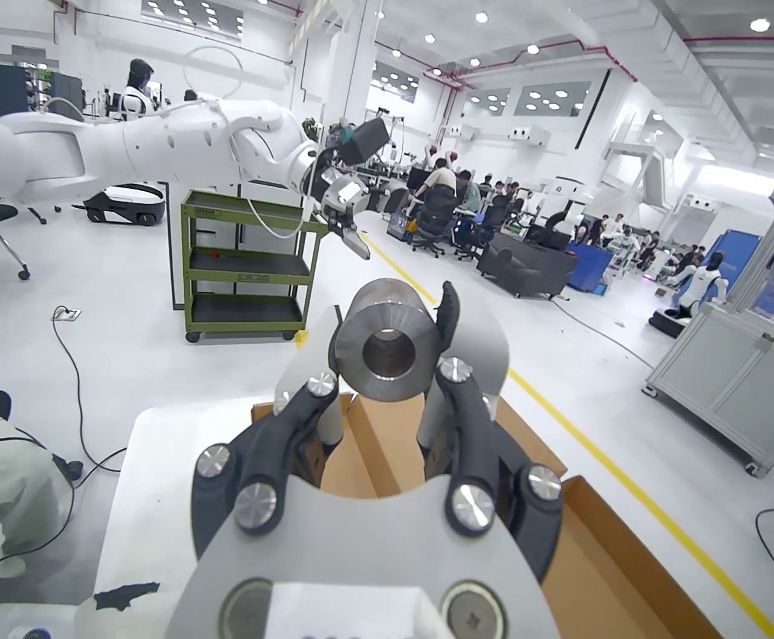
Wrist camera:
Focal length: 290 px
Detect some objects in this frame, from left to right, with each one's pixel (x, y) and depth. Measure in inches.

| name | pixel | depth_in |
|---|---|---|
| green tool cart | [204, 311] | 62.3 |
| black office chair | [436, 218] | 143.9 |
| black office chair | [482, 233] | 146.2 |
| black office chair | [514, 212] | 132.7 |
| black sofa | [521, 268] | 116.8 |
| brown cardboard box | [601, 582] | 11.8 |
| white humanoid robot | [624, 246] | 159.5 |

